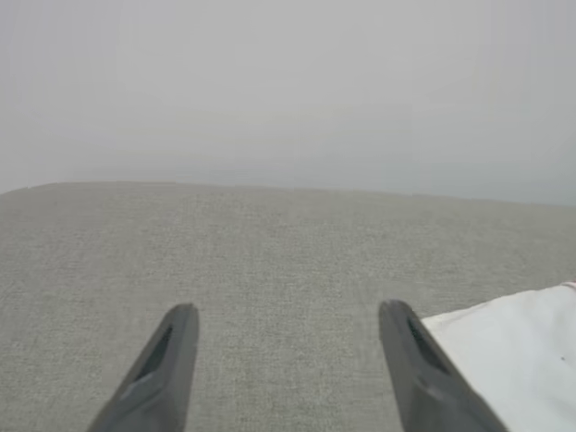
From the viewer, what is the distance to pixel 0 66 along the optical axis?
451 mm

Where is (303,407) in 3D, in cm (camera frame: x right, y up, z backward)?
(0.8, -9.5, -21.7)

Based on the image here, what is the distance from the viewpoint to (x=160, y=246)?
318 mm

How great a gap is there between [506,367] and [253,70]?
1.180 feet

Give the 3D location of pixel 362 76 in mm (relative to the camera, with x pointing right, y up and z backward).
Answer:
(77, 143, -475)

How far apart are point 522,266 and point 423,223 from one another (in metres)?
0.075

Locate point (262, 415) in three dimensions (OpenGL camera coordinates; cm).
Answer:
(-1.3, -9.8, -21.4)

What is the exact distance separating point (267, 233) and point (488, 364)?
0.170 m

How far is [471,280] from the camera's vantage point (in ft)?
0.966

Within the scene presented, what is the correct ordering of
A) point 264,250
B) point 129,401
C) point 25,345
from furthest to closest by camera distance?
1. point 264,250
2. point 25,345
3. point 129,401

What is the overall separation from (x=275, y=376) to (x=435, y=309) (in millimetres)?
108

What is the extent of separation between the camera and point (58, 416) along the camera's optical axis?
0.214 meters

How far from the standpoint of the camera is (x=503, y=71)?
18.82 inches

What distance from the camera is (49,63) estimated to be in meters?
0.452

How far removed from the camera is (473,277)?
0.296 metres

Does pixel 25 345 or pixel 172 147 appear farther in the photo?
pixel 172 147

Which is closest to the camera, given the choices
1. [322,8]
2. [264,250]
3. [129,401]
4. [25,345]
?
[129,401]

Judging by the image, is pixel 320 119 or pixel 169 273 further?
pixel 320 119

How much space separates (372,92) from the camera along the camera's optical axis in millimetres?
484

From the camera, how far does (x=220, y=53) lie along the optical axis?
45.4 centimetres

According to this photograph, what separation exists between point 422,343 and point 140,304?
0.727 ft

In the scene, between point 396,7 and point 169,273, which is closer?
point 169,273

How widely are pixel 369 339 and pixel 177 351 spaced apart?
18.8 cm
